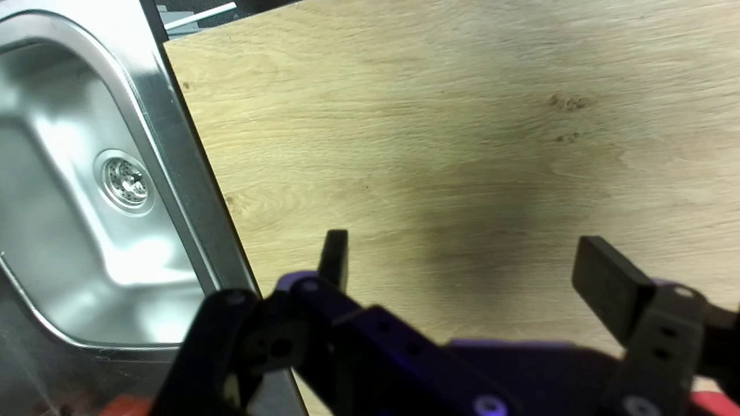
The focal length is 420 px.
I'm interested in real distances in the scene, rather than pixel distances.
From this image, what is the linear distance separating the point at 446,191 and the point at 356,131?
95mm

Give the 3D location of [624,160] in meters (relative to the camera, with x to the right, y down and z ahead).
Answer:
(0.192, -0.037, 0.325)

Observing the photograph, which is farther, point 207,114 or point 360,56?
point 207,114

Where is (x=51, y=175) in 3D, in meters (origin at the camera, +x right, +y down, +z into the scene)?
(-0.518, -0.054, 0.683)

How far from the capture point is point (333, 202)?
0.41 meters

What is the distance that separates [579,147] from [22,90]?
731 mm

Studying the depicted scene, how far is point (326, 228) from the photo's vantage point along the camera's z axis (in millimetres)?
427

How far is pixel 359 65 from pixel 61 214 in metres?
0.63

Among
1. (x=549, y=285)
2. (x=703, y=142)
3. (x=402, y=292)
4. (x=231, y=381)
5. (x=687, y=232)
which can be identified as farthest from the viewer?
(x=402, y=292)

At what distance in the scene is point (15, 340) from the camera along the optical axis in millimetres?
719

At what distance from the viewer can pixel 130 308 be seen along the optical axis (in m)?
0.71

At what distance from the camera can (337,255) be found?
0.445 ft

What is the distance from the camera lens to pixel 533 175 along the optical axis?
34.8 centimetres

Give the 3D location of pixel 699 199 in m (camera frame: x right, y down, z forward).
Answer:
(0.247, -0.008, 0.322)

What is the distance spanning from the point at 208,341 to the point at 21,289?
2.540ft

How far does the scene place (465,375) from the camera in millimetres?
75

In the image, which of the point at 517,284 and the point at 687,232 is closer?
the point at 687,232

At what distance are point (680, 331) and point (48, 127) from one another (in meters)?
0.82

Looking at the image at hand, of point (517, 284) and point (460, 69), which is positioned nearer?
point (460, 69)

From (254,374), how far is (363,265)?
0.32 metres

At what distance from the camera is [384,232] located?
410 mm

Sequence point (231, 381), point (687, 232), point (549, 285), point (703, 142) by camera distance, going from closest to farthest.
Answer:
point (231, 381) → point (703, 142) → point (687, 232) → point (549, 285)

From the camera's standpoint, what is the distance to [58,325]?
681mm
